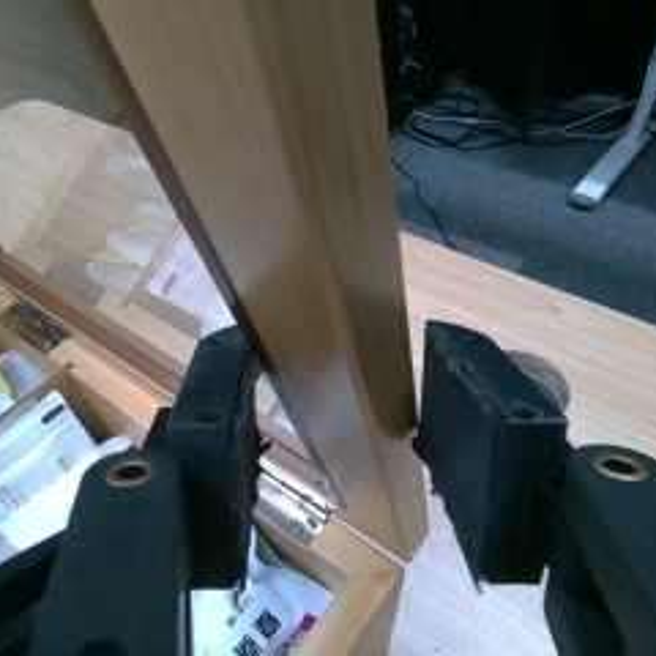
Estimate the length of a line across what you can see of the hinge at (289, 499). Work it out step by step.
Actual size: about 1.5 cm
Edges: (272, 524), (300, 484)
Size in the image = sqrt((300 - 272)^2 + (524 - 484)^2) = 49 px
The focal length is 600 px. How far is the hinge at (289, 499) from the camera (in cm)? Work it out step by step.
Distance = focal length * actual size / size in the image = 600 * 1.5 / 49 = 18.4 cm
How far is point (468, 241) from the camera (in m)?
1.45
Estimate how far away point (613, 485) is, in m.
0.06
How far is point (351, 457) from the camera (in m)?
0.11
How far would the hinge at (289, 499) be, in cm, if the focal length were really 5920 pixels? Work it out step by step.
Distance = focal length * actual size / size in the image = 5920 * 1.5 / 49 = 181.2 cm
